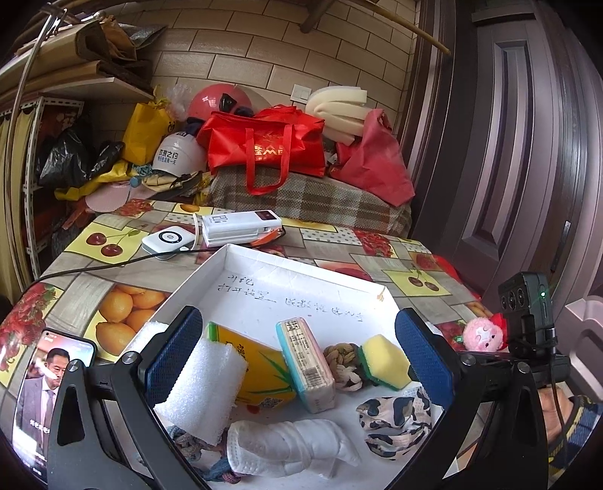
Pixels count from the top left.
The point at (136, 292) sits 22.8 centimeters from the camera.
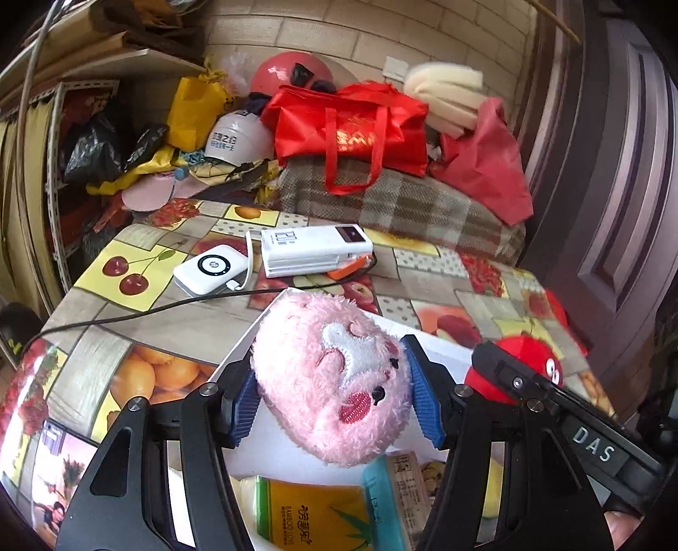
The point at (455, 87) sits 51.1 centimeters from the camera.
